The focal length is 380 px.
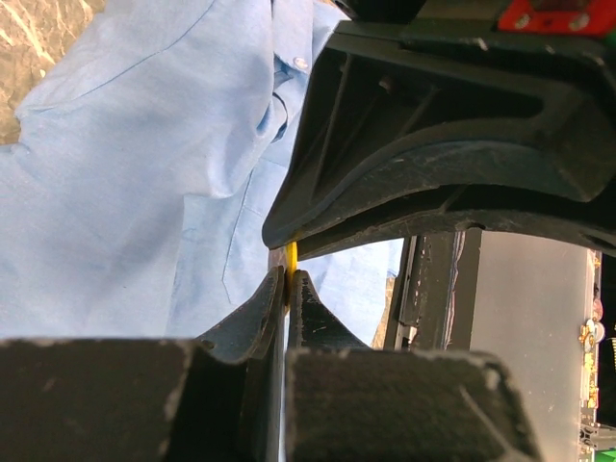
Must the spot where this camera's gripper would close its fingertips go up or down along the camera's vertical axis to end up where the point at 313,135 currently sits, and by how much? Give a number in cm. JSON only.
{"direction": "up", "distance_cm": 5.5}

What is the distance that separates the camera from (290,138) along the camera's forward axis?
33.3 cm

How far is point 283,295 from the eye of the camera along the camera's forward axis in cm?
11.7

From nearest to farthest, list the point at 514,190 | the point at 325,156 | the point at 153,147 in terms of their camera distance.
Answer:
the point at 514,190 < the point at 325,156 < the point at 153,147

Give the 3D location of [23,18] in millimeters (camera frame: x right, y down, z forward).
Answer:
(-186, -141, 246)

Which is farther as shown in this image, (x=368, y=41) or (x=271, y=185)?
(x=271, y=185)

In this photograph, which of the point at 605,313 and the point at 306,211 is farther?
the point at 605,313

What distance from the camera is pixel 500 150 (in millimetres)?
67

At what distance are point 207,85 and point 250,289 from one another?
0.164 m

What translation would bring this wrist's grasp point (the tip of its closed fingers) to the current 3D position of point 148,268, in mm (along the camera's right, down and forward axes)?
(-83, 2, 61)

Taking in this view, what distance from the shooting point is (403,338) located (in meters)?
0.444

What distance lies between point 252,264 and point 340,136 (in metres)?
0.213

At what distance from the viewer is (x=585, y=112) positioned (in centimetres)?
5.6

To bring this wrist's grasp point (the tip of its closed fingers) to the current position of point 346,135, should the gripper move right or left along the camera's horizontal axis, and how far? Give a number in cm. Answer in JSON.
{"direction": "right", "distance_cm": 1.9}

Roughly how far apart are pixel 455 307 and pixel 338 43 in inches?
17.21

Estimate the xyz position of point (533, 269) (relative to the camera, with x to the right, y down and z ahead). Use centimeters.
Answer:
(37.3, 5.8, 61.4)

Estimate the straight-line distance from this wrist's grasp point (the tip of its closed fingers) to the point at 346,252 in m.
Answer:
0.214

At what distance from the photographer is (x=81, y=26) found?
26.5 centimetres

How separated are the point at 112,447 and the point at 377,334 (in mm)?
405

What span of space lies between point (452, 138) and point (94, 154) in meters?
0.219

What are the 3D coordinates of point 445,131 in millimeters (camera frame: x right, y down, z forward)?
(28, -20, 75)

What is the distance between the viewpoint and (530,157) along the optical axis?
63 mm

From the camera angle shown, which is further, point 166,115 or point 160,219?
point 166,115

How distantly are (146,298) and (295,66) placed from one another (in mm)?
219

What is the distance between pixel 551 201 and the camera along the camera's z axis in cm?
8.8

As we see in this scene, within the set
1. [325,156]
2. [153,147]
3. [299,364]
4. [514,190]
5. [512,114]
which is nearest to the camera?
[299,364]

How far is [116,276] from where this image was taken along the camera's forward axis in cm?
20.8
